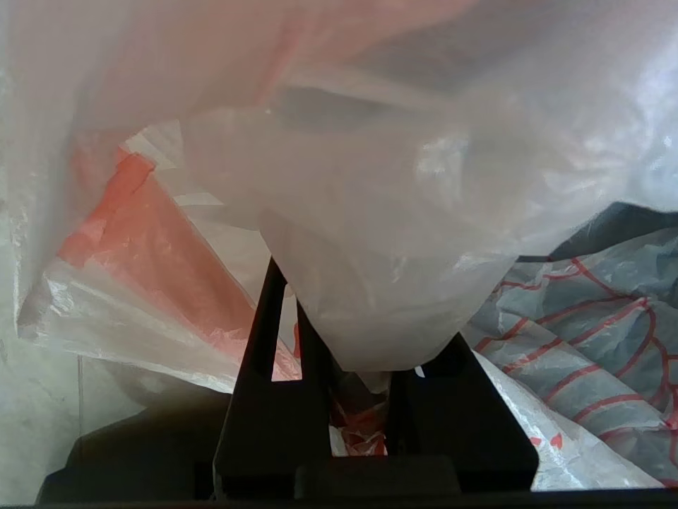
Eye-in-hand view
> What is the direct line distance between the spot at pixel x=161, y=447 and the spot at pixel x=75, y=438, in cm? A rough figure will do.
12cm
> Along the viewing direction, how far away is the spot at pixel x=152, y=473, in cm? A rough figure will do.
45cm
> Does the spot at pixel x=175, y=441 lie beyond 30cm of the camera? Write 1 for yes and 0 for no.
1
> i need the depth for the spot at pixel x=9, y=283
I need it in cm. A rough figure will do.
36cm
